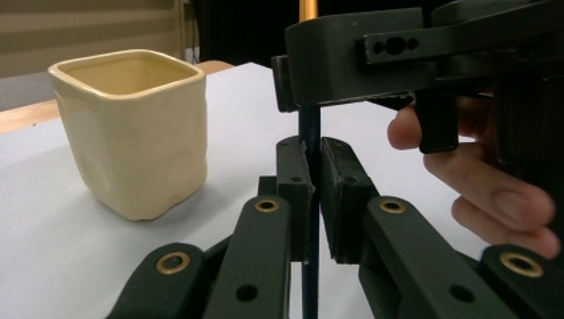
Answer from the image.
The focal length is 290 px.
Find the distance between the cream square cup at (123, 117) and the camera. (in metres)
0.175

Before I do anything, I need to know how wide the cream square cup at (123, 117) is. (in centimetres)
10.0

